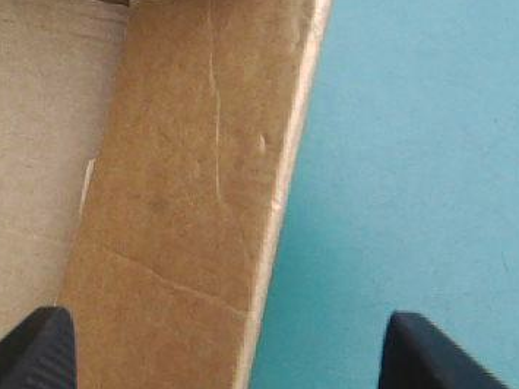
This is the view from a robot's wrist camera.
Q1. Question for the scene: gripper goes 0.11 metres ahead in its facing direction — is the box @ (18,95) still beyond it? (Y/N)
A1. Y

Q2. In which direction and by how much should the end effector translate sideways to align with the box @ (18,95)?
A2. To line the gripper up with the box @ (18,95), it needs to move 77 millimetres left.

